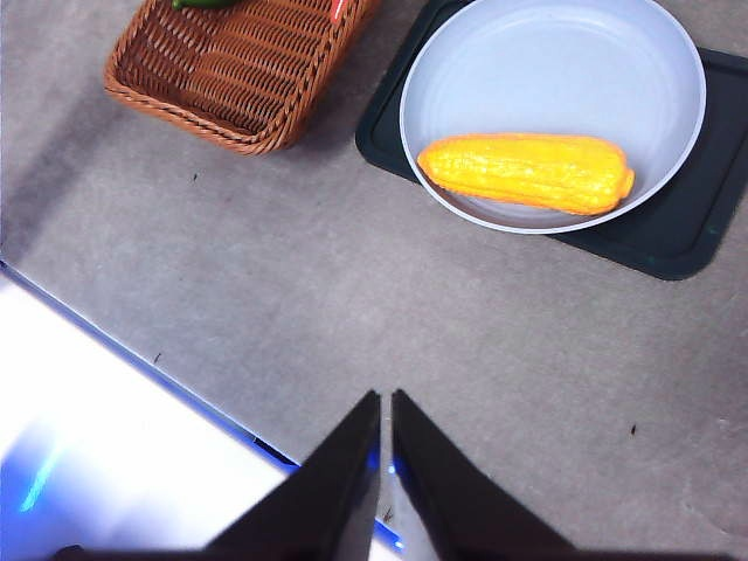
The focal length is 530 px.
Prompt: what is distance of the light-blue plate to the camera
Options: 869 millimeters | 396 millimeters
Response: 396 millimeters

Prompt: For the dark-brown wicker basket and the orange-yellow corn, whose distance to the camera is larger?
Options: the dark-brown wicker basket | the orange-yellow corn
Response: the dark-brown wicker basket

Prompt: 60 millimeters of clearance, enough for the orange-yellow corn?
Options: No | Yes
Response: Yes

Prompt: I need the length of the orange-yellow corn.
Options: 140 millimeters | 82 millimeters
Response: 140 millimeters

